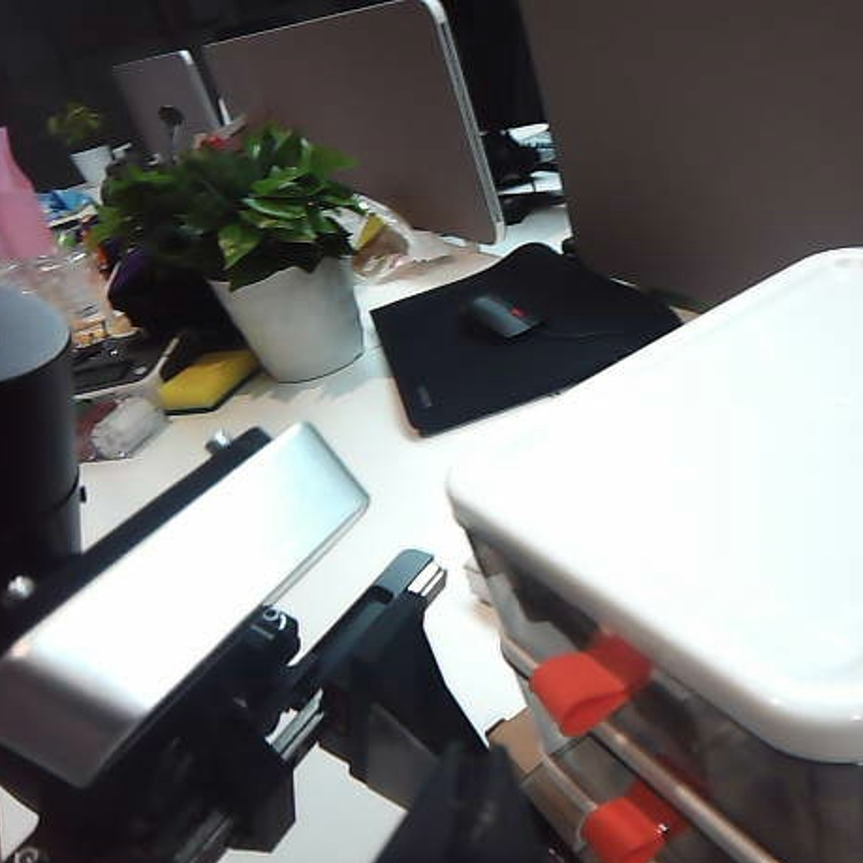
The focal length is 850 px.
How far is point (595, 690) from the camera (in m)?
0.180
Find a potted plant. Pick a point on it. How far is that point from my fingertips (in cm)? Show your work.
Where the fingertips would meet: at (479, 781), depth: about 9.6 cm
Potted plant: at (237, 215), depth: about 84.8 cm
Ahead = object depth - fingertip depth = 84.8 - 9.6 = 75.2 cm
Right of the fingertips: about -30.9 cm
Down from the fingertips: about -26.8 cm
Distance = sqrt(ahead^2 + right^2 + down^2) = sqrt(75.2^2 + (-30.9)^2 + (-26.8)^2) = 85.6 cm
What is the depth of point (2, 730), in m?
0.137
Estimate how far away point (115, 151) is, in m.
2.991
